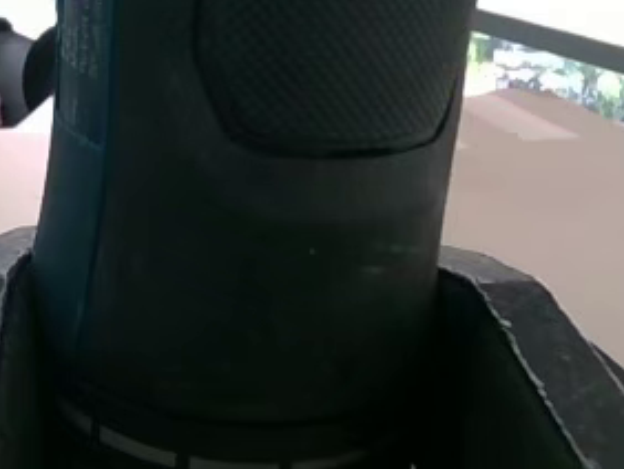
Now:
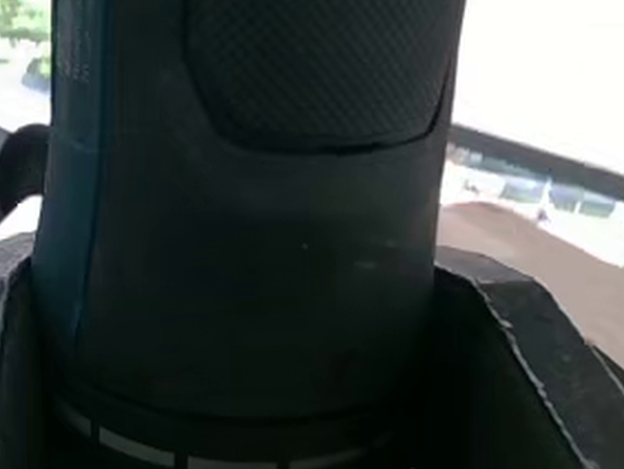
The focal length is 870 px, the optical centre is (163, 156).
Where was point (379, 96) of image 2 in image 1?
on the gripper
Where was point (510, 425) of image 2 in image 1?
on the gripper
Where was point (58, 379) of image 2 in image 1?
on the gripper
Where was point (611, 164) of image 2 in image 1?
out of view
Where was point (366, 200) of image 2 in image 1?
on the gripper
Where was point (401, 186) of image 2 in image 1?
on the gripper
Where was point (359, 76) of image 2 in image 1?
on the gripper
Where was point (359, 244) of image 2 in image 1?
on the gripper
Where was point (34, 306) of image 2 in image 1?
on the gripper
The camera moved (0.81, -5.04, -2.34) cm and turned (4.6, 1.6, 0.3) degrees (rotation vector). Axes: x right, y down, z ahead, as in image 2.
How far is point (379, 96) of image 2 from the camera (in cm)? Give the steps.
In image 1: it moves with the camera, so can't triangulate
Depth ≈ 6.8 cm
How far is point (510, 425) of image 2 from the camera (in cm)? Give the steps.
In image 1: it moves with the camera, so can't triangulate
Depth ≈ 6.8 cm
